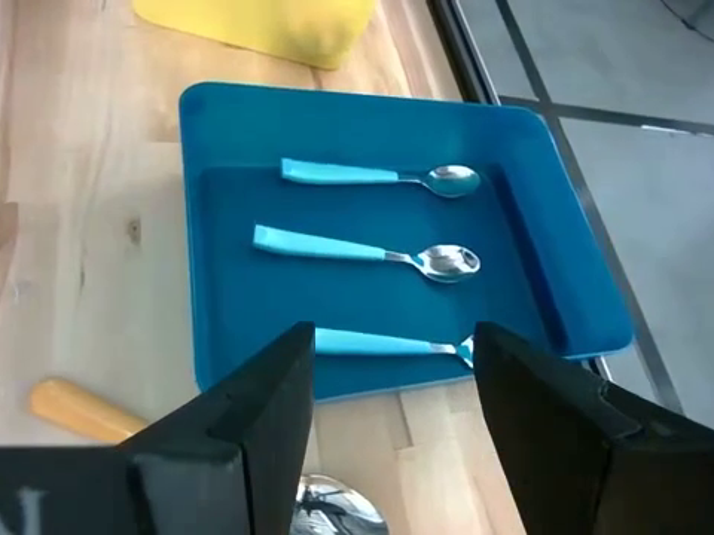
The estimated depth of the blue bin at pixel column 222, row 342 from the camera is 28.1 centimetres.
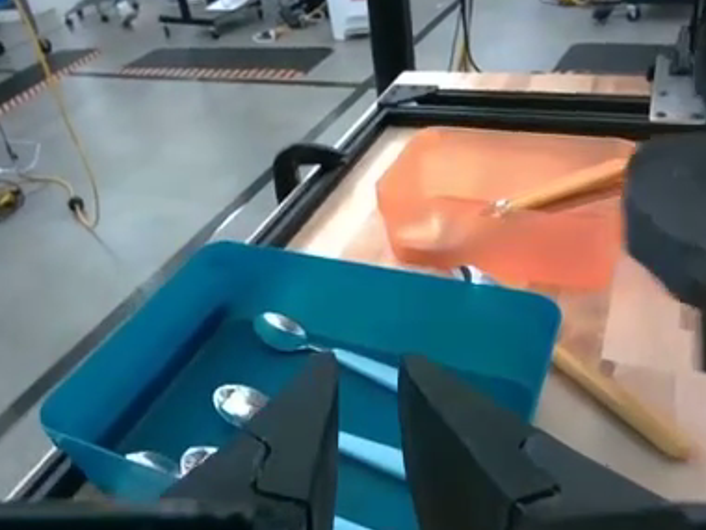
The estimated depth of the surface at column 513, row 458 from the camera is 6.8 centimetres.
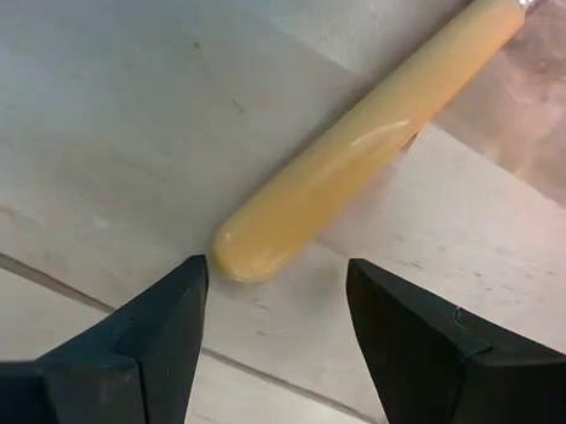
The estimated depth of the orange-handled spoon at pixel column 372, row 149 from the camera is 10.1 centimetres.
